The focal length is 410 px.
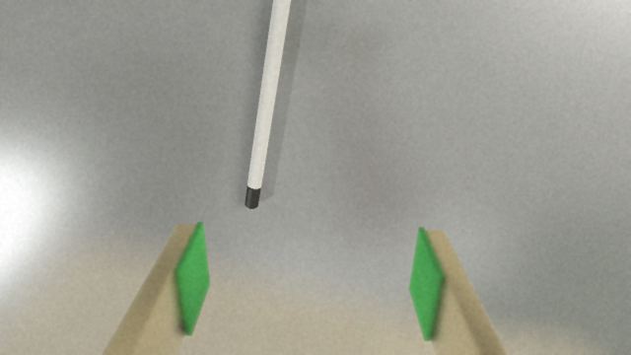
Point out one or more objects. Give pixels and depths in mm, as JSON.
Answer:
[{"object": "pen", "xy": [266, 100], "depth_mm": 196}]

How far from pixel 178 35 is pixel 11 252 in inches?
6.87

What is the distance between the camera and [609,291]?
256 mm

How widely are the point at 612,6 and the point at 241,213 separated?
207 mm

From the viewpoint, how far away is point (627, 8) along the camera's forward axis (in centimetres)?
18.3

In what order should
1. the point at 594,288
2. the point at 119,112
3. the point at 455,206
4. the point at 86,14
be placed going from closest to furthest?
the point at 86,14 → the point at 119,112 → the point at 455,206 → the point at 594,288

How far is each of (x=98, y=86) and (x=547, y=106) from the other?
224 millimetres

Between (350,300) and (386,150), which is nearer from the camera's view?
(386,150)

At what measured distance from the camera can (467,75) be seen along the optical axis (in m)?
0.197

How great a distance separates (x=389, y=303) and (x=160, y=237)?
148mm

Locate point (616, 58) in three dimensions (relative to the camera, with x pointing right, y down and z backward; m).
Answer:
(0.142, -0.056, -0.193)

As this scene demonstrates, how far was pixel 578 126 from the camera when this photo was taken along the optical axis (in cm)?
20.8

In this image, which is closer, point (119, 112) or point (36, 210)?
point (119, 112)

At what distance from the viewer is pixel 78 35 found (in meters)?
0.191

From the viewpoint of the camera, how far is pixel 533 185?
22.3 centimetres

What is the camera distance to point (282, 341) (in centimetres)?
27.9

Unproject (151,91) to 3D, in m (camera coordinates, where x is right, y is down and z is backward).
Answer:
(-0.082, -0.043, -0.203)

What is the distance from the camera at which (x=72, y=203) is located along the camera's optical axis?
232mm
